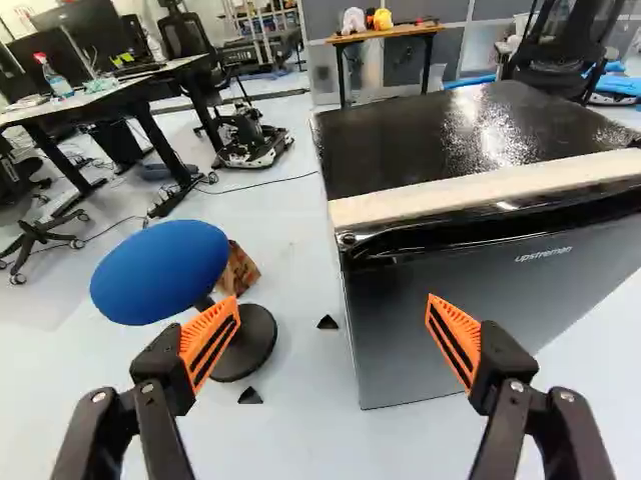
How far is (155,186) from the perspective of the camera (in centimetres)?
210.5

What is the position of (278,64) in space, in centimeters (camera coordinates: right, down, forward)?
(-96.0, -347.1, 443.7)

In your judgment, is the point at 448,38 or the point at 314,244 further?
the point at 448,38

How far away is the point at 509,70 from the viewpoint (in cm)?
147.3

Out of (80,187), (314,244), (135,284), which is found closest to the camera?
(135,284)

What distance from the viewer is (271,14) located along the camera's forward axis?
16.877ft

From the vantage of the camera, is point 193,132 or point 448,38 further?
point 193,132

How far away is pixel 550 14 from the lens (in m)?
1.19

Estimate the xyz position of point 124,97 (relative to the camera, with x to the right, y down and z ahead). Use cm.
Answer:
(-108.4, -80.5, 123.1)

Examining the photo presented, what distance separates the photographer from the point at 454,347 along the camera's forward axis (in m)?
0.14

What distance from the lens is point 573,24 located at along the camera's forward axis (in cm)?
112.0

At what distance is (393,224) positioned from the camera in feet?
0.81

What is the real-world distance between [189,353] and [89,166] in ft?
12.68

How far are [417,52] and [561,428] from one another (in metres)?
3.28

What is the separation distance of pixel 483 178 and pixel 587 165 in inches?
4.89

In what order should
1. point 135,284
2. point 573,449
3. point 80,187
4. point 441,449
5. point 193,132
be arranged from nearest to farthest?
point 573,449, point 135,284, point 441,449, point 80,187, point 193,132

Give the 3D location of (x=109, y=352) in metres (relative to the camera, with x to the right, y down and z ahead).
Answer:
(-0.982, 0.459, 1.044)

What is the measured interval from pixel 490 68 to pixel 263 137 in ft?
8.32

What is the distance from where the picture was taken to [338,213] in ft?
0.89

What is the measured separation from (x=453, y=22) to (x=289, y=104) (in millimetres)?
2035

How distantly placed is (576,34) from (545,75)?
0.824 feet

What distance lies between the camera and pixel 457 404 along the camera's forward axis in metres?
0.76

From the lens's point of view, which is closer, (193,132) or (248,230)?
(248,230)
